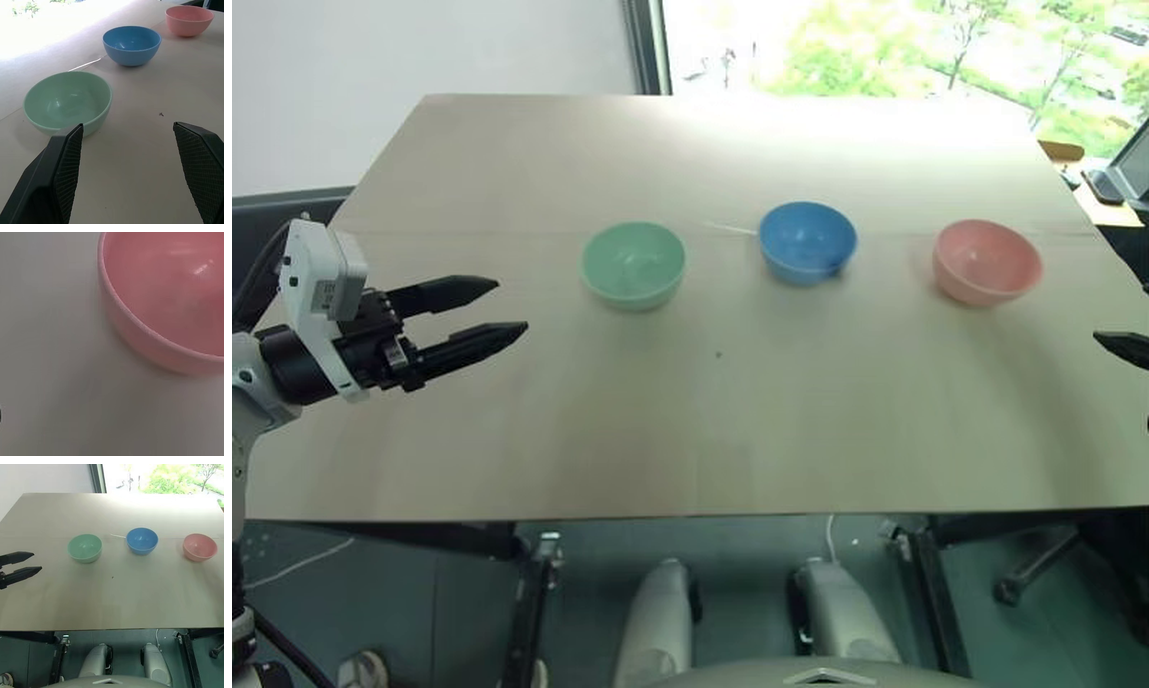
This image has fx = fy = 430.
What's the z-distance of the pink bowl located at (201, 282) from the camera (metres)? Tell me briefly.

It's about 0.320 m away.

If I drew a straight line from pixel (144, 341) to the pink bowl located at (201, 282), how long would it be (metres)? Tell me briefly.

Close to 0.100 m.

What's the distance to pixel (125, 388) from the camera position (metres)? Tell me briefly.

Roughly 0.276 m.

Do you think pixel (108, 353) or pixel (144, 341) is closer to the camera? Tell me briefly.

Pixel (144, 341) is in front.

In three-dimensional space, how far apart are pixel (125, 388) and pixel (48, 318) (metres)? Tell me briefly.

About 0.070 m apart.

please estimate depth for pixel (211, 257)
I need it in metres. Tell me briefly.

About 0.321 m.

